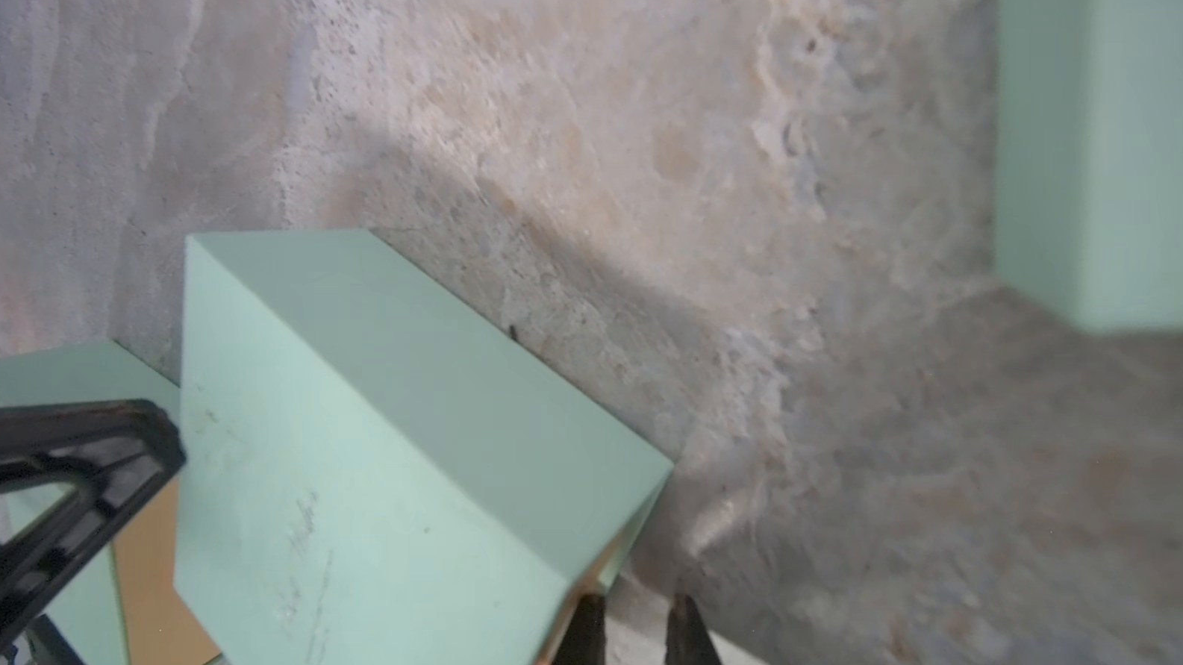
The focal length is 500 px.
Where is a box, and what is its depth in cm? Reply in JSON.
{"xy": [416, 494], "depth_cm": 8.2}
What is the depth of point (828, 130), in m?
0.075
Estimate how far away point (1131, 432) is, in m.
0.065
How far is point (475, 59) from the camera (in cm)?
10.1
